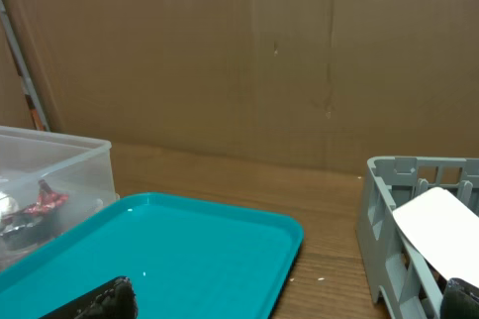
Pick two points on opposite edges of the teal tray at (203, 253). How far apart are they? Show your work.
Real size ≈ 31.6 cm
Edge pixels: (9, 269), (284, 279)
Size in the image = sqrt((284 - 9)^2 + (279 - 269)^2) = 275 px
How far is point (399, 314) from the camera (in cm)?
26.3
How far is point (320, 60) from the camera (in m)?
0.57
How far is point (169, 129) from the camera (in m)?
0.74
